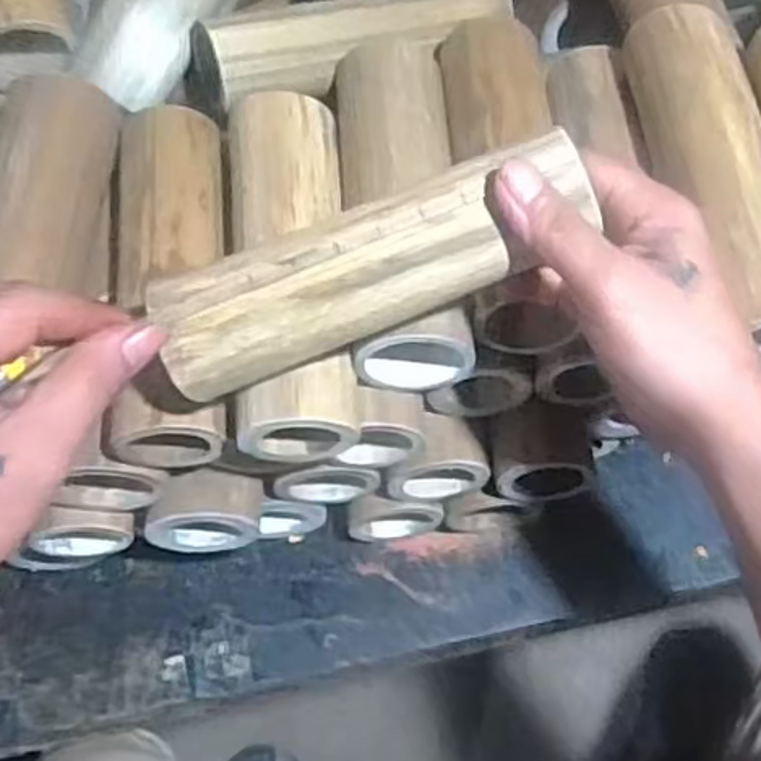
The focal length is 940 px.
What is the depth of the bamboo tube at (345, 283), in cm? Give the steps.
Edges: (159, 352), (590, 184)
Physical size: about 17.9 cm
Size in the image = sqrt((590 - 159)^2 + (352 - 184)^2) = 463 px
Depth = focal length * physical size / size in the image = 940 * 17.9 / 463 = 36.3 cm
